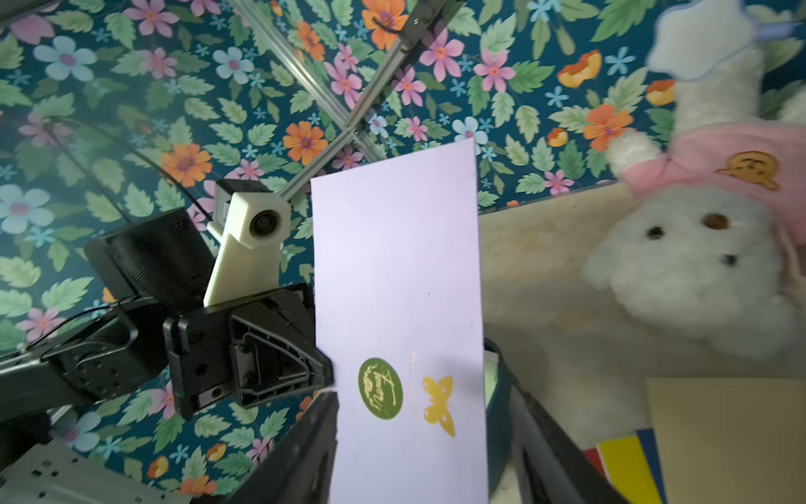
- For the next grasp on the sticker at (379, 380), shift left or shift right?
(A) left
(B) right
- A
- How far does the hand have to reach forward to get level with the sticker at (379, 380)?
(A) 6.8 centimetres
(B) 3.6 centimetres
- B
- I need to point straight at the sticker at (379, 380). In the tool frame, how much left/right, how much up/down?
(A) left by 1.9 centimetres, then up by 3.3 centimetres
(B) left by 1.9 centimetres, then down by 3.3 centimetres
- B
